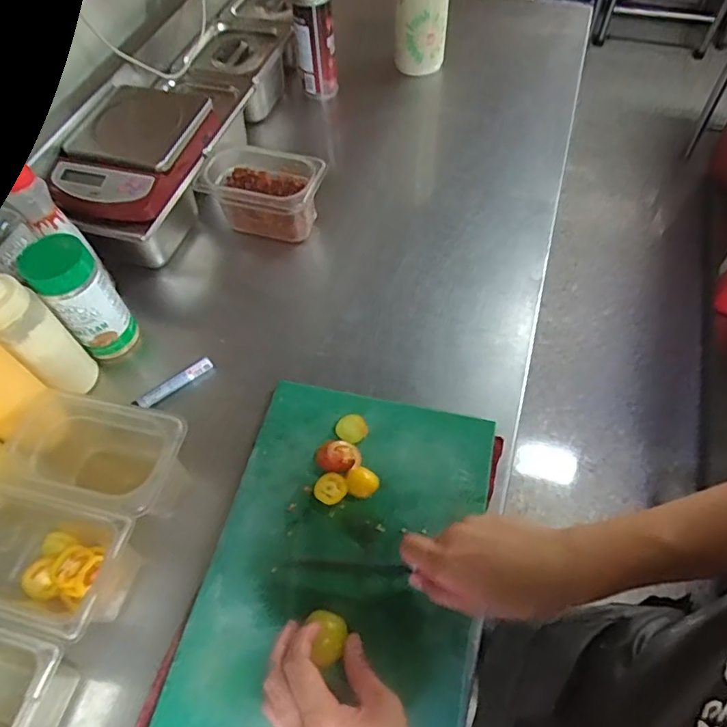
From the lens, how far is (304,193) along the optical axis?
2.415 ft

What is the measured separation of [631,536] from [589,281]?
166.4cm

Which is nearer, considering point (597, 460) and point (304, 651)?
point (304, 651)

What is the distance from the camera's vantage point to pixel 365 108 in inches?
41.23

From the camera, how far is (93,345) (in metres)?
0.664

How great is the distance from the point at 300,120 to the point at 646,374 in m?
1.350

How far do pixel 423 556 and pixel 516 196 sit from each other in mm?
607

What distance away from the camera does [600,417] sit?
5.301 feet

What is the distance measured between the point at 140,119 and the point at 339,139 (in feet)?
1.398

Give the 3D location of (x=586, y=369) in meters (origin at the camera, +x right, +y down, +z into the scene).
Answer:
(0.726, 0.019, 1.740)

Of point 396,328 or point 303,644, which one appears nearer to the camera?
point 303,644

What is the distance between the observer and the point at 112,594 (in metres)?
0.507

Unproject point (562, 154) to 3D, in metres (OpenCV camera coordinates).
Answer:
(0.328, -0.345, 0.880)

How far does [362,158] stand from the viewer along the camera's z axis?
107.2 centimetres

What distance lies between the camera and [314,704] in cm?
40.6

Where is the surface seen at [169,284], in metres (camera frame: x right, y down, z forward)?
(-0.288, -0.117, 0.795)

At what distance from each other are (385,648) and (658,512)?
270mm

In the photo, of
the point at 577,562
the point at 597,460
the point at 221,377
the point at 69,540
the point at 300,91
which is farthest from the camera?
the point at 597,460

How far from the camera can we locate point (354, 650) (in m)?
0.460

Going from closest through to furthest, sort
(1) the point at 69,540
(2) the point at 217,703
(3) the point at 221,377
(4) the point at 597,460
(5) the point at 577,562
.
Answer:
(5) the point at 577,562 → (2) the point at 217,703 → (1) the point at 69,540 → (3) the point at 221,377 → (4) the point at 597,460

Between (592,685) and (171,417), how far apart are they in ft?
1.509

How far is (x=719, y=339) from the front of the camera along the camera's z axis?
65.97 inches

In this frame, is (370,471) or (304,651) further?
(370,471)
